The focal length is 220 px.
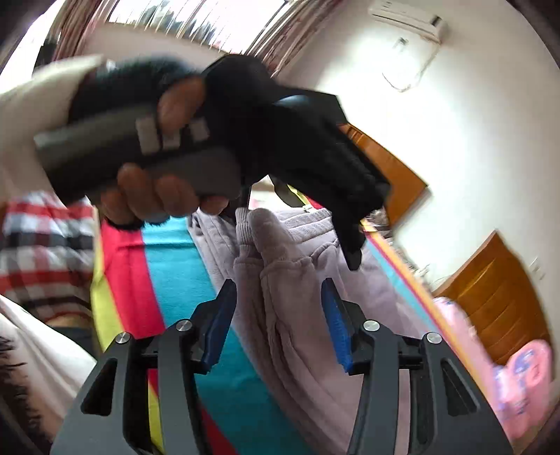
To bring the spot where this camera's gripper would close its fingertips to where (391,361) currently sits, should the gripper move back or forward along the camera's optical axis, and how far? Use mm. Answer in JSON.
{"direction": "back", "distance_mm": 73}

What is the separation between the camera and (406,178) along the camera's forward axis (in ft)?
4.520

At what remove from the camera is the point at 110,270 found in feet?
0.479

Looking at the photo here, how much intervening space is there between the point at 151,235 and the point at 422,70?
2.096m

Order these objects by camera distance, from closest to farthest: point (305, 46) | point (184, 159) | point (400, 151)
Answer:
1. point (184, 159)
2. point (400, 151)
3. point (305, 46)

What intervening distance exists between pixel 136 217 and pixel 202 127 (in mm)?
67

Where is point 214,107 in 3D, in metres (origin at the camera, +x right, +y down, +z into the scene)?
(-0.040, -0.072, 0.108)

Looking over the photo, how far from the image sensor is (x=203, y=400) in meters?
0.114

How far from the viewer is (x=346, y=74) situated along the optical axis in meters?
1.612

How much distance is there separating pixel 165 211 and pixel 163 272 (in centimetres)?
9.0

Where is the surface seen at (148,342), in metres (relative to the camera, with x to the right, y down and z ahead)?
(-0.054, 0.045, 0.067)

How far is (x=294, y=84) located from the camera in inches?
79.02

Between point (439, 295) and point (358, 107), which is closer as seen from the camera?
point (439, 295)

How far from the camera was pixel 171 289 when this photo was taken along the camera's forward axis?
6.71 inches

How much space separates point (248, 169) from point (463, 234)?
163.9 cm

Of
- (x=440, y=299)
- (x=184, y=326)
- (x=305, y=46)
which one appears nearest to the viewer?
(x=184, y=326)

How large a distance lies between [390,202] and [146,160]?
5.424ft

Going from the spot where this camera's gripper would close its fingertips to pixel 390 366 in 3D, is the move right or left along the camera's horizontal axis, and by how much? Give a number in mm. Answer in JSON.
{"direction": "right", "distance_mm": 34}

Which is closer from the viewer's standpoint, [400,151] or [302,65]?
[400,151]

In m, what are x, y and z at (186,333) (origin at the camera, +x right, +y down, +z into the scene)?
(-0.036, 0.039, 0.070)

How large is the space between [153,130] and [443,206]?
1679mm

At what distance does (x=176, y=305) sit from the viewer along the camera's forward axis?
0.163 m

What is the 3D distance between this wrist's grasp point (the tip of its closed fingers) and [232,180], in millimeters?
77

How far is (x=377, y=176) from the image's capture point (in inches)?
4.04

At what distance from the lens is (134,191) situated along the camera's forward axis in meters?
0.096

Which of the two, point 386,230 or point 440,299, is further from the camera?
point 386,230

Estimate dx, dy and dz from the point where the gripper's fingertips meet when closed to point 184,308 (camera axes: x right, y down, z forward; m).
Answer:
(-0.085, 0.030, 0.036)
